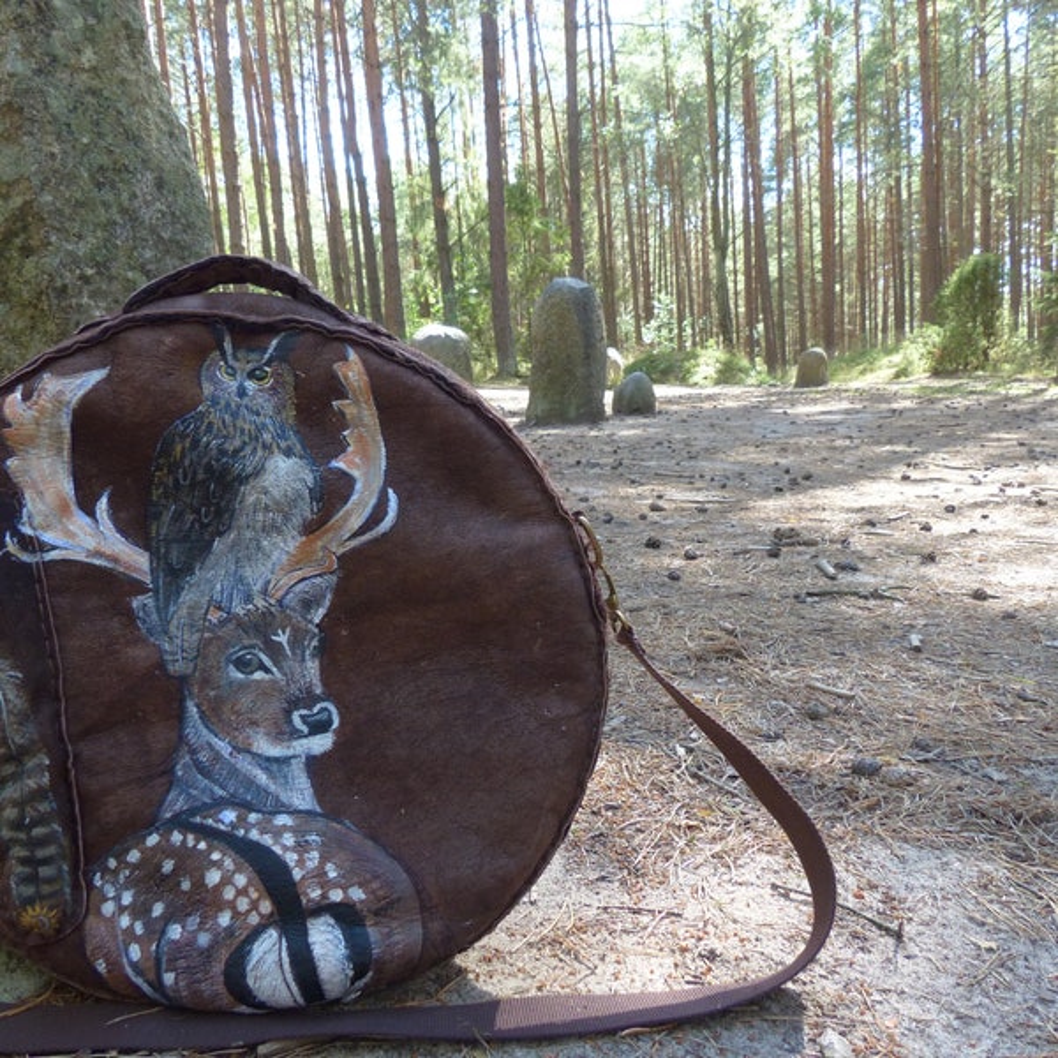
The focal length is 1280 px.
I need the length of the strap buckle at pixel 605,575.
about 6.6 cm
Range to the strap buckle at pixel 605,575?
about 63.5 cm
